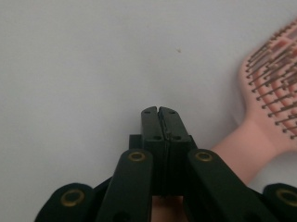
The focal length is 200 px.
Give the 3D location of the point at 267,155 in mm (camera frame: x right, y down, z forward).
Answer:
(55, 21, 94)

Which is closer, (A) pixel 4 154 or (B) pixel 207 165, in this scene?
(B) pixel 207 165

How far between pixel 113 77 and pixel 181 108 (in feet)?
0.15

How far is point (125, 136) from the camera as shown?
112 millimetres

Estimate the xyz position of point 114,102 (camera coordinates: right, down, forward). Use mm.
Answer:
(-20, -5, 117)

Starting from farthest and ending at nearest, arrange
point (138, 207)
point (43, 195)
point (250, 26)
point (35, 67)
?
point (250, 26), point (35, 67), point (43, 195), point (138, 207)

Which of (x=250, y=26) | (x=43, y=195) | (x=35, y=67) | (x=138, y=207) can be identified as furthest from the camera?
(x=250, y=26)

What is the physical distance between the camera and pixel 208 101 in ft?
0.40

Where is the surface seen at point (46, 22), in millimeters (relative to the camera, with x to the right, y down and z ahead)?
(-66, -57, 126)

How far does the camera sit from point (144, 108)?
0.12 m

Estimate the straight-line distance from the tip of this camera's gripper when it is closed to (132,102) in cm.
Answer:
1.9

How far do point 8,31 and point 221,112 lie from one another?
0.462 feet

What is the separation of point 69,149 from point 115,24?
84mm

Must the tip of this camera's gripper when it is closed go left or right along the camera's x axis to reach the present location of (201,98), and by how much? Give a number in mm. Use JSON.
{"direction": "right", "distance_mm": 28}

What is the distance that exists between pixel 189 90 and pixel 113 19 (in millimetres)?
68

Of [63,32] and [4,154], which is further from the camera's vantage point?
[63,32]

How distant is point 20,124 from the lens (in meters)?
0.11

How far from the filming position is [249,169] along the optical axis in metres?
0.09

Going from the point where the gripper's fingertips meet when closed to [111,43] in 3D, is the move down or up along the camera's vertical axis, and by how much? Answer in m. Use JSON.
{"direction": "up", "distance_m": 0.049}

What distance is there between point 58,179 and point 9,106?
52 millimetres

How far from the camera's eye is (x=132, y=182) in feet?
0.18

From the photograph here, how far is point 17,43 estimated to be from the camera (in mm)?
120

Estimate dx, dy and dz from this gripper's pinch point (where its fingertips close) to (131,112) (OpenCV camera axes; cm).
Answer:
(-1.4, -0.6, 0.4)

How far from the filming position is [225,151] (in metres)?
0.09

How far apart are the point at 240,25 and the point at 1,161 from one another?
0.564ft

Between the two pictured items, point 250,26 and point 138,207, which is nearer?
point 138,207

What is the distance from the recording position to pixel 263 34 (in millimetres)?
142
